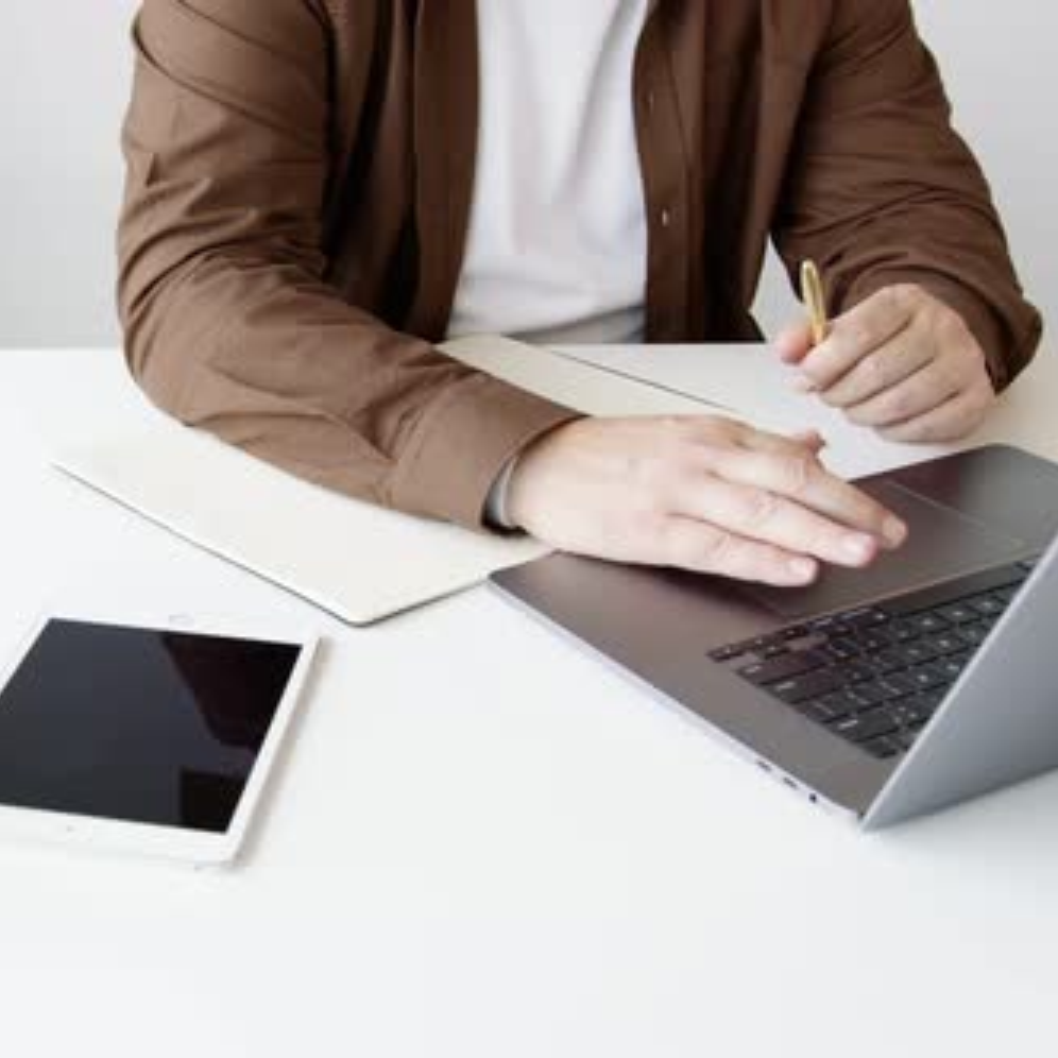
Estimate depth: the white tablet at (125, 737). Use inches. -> Around 42.0 inches.
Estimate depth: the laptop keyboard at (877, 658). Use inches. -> Around 43.4 inches.
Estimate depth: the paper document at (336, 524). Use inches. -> Around 49.8 inches.
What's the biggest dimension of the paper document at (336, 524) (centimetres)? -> About 31.4 centimetres.
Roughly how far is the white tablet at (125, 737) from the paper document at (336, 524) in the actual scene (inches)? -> That's roughly 9.4 inches.
